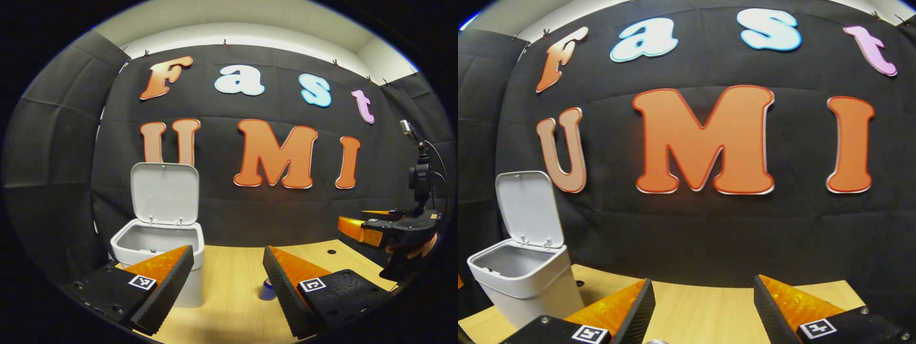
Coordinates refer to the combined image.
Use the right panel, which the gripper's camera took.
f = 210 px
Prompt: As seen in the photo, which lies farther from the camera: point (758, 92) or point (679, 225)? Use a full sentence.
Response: When point (758, 92) and point (679, 225) are compared by camera distance, the farther is point (679, 225).

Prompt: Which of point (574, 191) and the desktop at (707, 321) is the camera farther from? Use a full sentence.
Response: Between the desktop at (707, 321) and point (574, 191), the one that lies farther from the camera is point (574, 191).

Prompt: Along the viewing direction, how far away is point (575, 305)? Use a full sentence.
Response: Measured from the camera, point (575, 305) is 12.9 inches away.

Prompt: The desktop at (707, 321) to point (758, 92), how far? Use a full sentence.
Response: Between the desktop at (707, 321) and point (758, 92), the distance is 27.1 inches.

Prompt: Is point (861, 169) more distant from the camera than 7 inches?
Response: yep

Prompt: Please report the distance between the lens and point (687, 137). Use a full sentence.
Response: The scene depth at point (687, 137) is 20.6 inches.

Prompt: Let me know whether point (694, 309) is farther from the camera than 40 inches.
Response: nope

